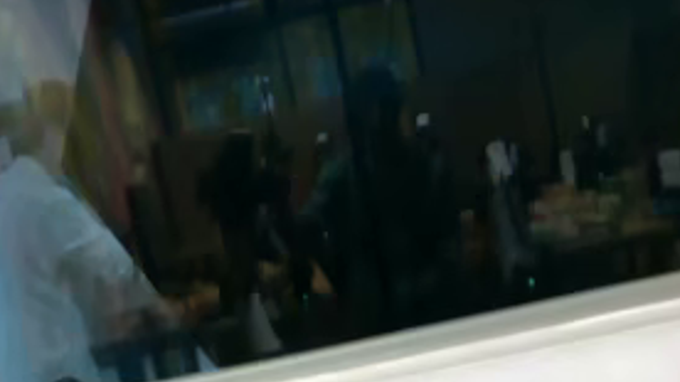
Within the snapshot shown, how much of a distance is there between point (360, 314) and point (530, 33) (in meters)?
0.27

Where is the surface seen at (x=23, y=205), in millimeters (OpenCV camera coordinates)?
(-277, 12, 667)

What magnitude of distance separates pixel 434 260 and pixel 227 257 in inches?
7.02

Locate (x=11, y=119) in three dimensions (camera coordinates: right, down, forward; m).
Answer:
(-0.284, -0.063, 0.661)

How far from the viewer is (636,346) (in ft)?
2.34

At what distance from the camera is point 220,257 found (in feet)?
2.27

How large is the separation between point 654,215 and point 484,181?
0.15m

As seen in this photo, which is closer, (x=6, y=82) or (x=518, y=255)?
(x=6, y=82)

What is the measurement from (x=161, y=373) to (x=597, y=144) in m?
0.42

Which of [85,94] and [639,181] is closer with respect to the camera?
[85,94]

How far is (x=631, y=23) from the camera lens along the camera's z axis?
0.72 m

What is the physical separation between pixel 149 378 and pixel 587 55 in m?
0.46

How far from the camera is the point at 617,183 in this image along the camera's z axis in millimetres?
730

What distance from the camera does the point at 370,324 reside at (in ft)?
2.34

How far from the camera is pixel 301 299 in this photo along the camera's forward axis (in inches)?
27.69

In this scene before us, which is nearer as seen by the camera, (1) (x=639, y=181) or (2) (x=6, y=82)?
(2) (x=6, y=82)

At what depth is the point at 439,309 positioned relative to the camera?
0.72 metres

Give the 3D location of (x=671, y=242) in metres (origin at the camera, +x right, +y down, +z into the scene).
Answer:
(0.274, 0.047, 0.739)

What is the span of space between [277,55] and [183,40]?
80mm

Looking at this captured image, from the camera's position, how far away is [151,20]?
67.2 centimetres

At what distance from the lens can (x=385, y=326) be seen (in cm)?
71.4
